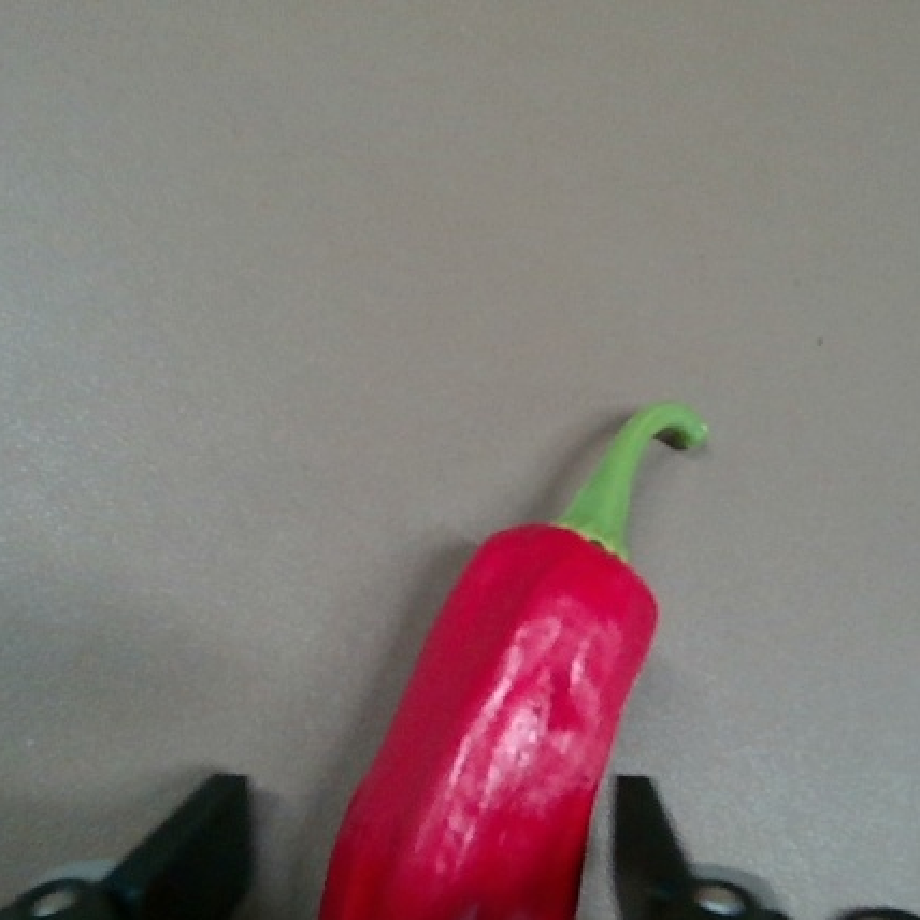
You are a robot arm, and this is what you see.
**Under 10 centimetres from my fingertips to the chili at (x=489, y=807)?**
Yep.

